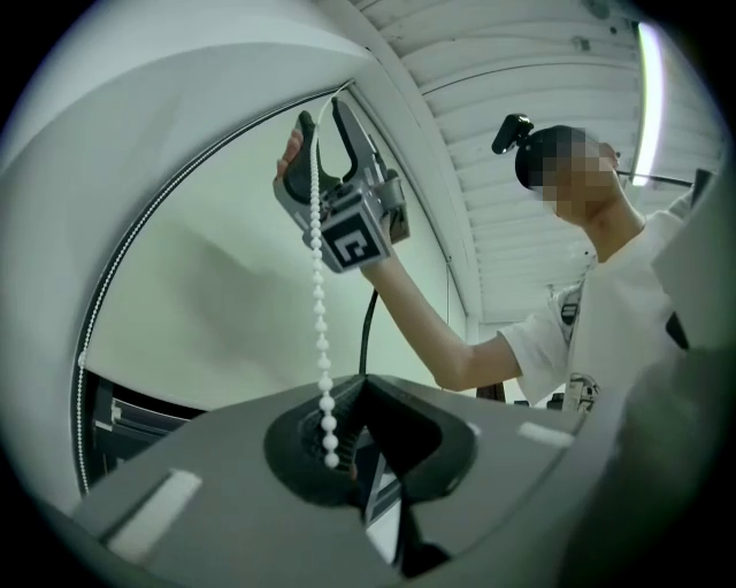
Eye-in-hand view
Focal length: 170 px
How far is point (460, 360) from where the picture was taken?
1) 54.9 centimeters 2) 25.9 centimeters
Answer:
2) 25.9 centimeters
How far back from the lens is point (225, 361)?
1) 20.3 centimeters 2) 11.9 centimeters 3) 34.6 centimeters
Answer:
1) 20.3 centimeters
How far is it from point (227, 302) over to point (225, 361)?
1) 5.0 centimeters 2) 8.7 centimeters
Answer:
2) 8.7 centimeters
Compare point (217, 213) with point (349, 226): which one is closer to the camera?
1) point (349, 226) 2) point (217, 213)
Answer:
1) point (349, 226)
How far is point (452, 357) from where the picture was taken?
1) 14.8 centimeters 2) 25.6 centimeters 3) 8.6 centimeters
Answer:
2) 25.6 centimeters
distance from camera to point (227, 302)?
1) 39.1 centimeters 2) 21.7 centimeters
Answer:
2) 21.7 centimeters
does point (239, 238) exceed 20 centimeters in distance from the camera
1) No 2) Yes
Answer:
2) Yes
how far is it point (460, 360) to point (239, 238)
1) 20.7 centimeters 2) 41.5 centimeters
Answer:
2) 41.5 centimeters
